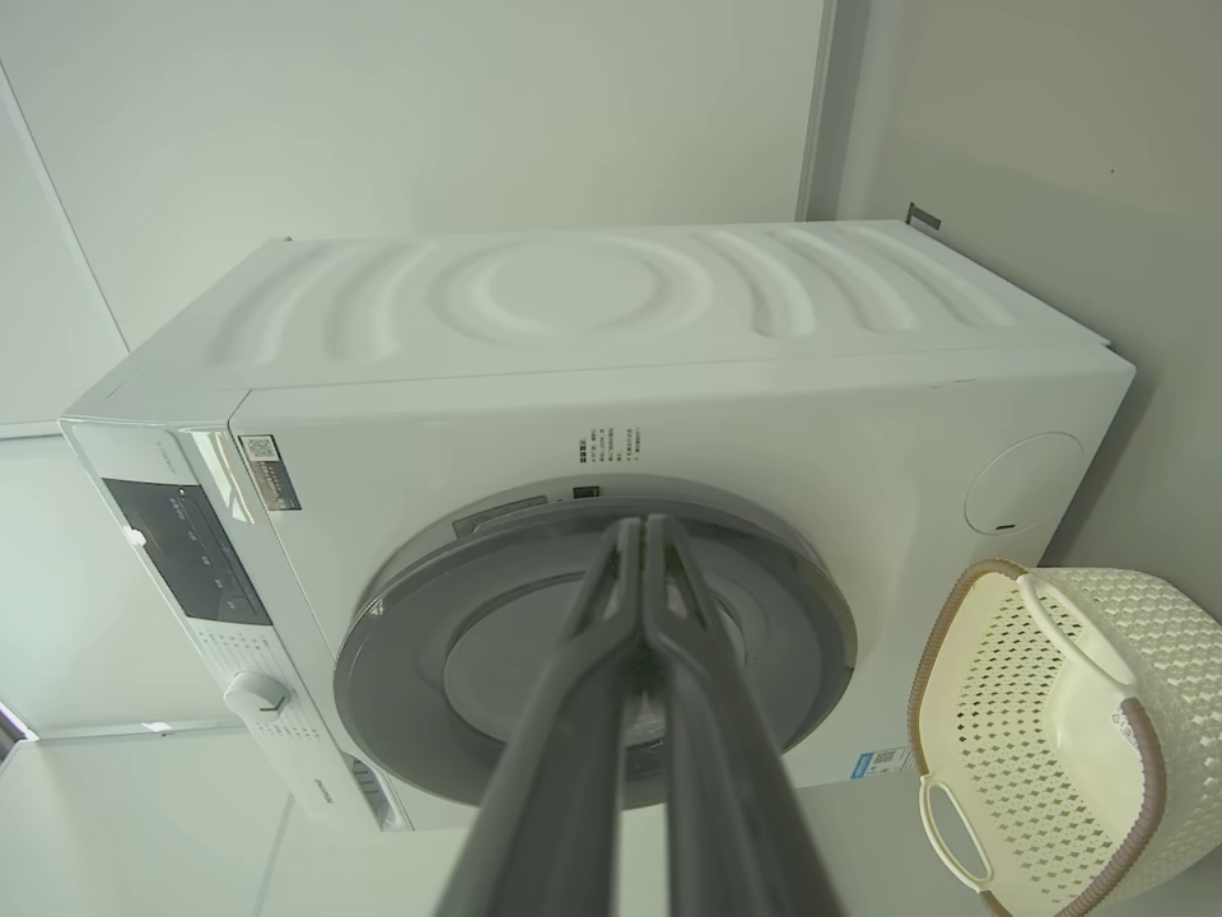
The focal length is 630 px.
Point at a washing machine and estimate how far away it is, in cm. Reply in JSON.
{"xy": [372, 443], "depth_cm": 44.5}
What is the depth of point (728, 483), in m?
0.50
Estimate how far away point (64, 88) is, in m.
0.81
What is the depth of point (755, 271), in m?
0.61
